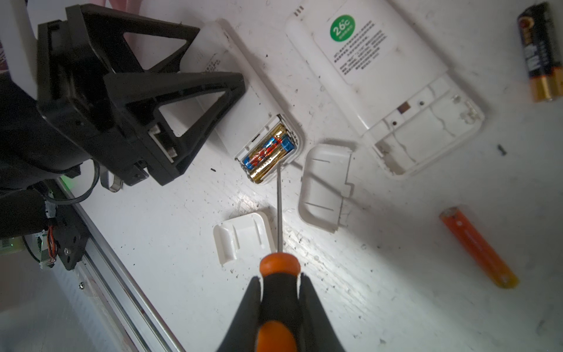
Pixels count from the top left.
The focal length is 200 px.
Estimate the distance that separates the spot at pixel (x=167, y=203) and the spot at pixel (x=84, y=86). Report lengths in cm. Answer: 12.8cm
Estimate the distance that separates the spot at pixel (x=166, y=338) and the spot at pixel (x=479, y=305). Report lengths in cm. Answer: 28.5cm
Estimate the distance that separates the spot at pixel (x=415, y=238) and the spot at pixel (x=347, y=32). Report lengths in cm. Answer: 12.6cm
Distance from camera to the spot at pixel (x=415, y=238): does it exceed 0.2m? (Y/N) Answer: N
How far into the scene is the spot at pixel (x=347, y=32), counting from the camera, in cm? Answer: 11.9cm
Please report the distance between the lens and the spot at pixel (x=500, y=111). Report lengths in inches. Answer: 4.2in
